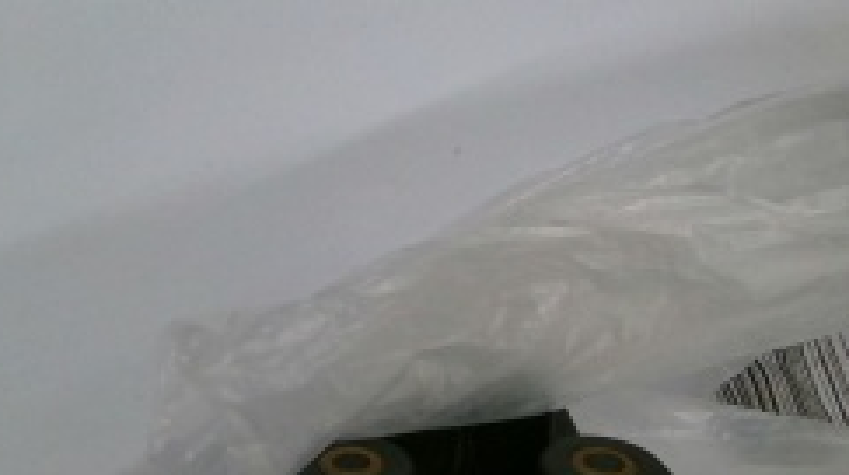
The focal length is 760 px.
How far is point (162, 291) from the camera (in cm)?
10.6
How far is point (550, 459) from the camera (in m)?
0.074
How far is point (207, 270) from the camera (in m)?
0.109
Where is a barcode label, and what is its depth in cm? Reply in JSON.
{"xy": [843, 378], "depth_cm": 11.4}
